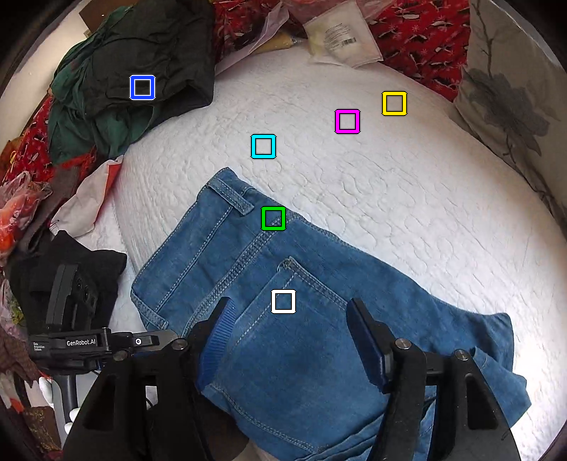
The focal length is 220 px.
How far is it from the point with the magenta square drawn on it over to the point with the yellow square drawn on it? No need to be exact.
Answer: about 4 in
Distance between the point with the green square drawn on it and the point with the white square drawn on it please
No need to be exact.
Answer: about 3 in
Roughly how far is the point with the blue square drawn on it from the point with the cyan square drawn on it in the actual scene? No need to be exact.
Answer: about 12 in
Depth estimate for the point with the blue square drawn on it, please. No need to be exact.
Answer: about 11 in
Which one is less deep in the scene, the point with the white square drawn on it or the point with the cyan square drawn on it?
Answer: the point with the white square drawn on it
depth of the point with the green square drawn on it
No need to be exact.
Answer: about 8 in
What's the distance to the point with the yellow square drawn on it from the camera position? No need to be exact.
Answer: about 10 in
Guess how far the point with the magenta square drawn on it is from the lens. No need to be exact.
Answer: about 10 in
